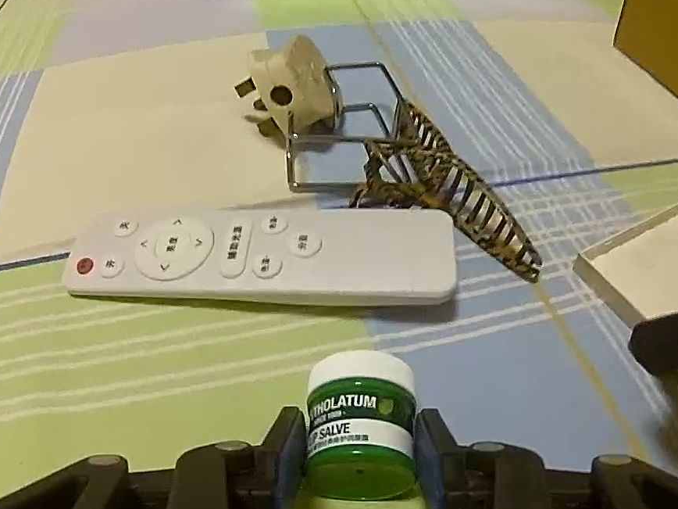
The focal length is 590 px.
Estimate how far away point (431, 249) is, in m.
0.201
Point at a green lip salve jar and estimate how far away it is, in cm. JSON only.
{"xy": [362, 395], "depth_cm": 14.4}
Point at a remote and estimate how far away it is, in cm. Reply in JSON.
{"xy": [297, 257], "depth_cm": 20.0}
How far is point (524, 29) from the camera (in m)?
0.384
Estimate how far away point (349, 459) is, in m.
0.134
